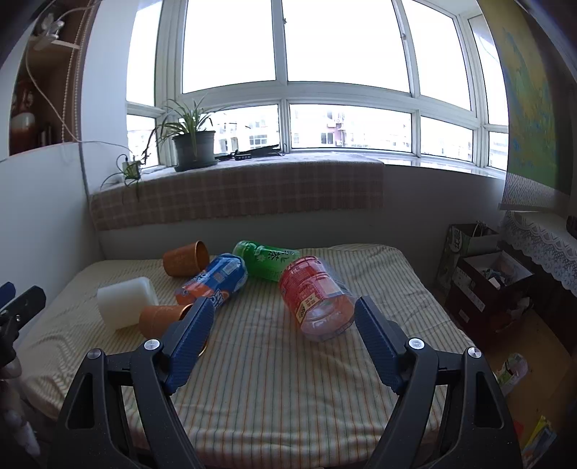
| more distant: pixel (397,72) or pixel (337,310) | pixel (397,72) |
| camera-to-pixel (402,262) distance | 41.9 cm |
| camera-to-pixel (286,203) distance | 56.4 cm |
| pixel (365,248) range from camera | 47.9 cm |
| dist pixel (305,83) to pixel (397,72) | 66.4 cm |
